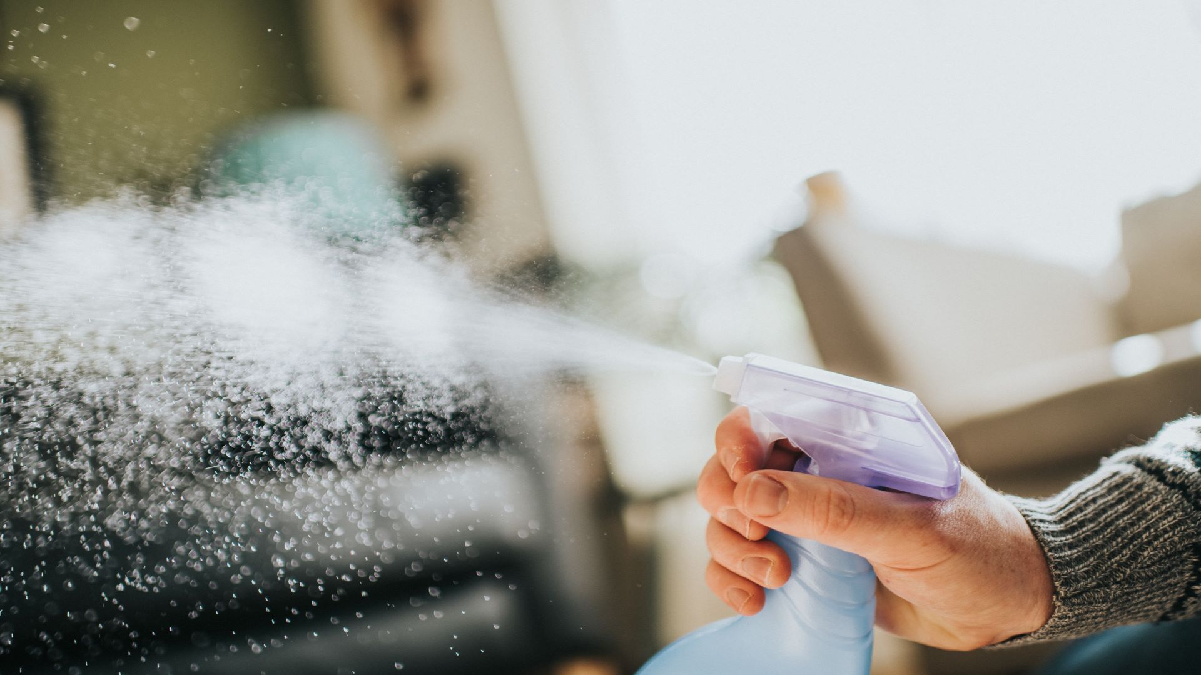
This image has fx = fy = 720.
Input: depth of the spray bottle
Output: 0.261 meters
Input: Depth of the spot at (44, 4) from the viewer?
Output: 0.326 meters
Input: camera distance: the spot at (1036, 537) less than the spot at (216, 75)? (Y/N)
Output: Y
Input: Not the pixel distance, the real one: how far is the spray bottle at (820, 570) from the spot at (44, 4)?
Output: 0.413 meters
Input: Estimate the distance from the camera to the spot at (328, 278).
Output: 0.385 meters
